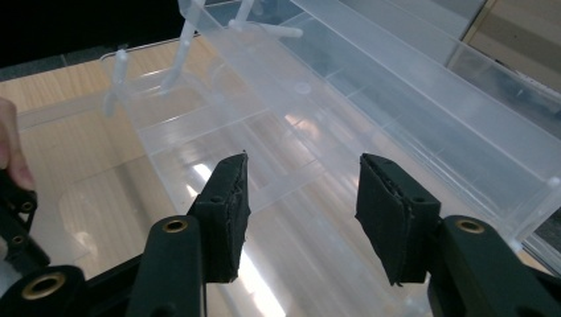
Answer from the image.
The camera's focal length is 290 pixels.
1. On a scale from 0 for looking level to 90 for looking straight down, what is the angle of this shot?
47 degrees
